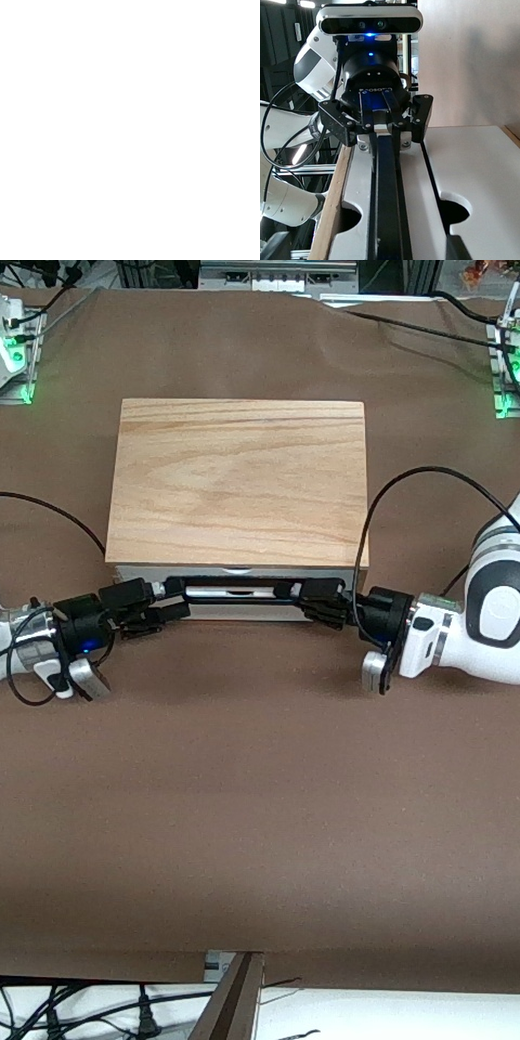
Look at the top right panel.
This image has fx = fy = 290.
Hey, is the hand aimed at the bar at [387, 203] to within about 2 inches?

yes

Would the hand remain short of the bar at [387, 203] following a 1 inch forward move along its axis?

no

